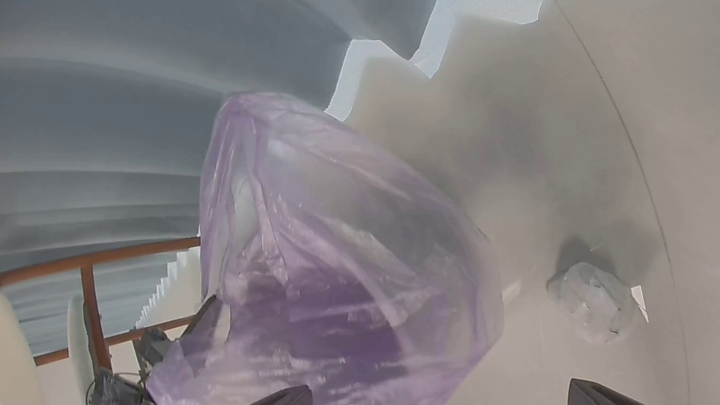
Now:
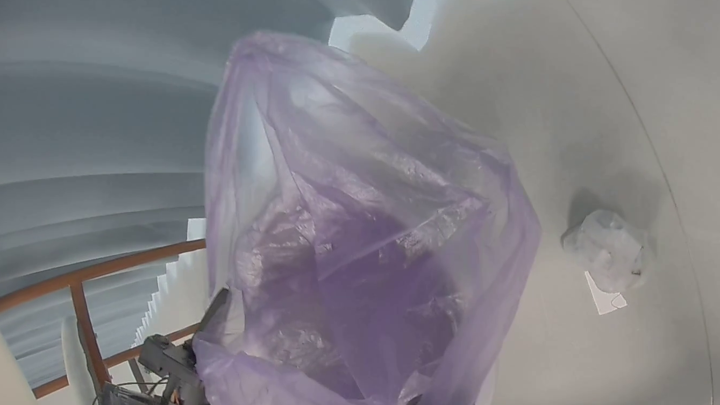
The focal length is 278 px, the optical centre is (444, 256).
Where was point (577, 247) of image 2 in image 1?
[559, 295]
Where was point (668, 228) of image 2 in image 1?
[658, 282]
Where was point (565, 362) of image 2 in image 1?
[541, 402]
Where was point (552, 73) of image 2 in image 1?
[554, 113]
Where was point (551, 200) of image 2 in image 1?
[541, 243]
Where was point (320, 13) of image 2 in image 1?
[335, 35]
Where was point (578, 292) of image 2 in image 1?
[560, 337]
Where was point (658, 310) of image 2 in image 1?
[640, 363]
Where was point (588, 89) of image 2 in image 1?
[589, 133]
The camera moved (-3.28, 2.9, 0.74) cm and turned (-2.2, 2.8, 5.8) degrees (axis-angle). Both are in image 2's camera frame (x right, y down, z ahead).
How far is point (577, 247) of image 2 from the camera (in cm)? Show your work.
Same point in image 1: (559, 295)
Lens distortion: too large to triangulate
Depth ≈ 31.4 cm
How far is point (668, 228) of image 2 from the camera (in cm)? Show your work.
Same point in image 1: (658, 282)
Lens distortion: too large to triangulate
Depth ≈ 27.9 cm
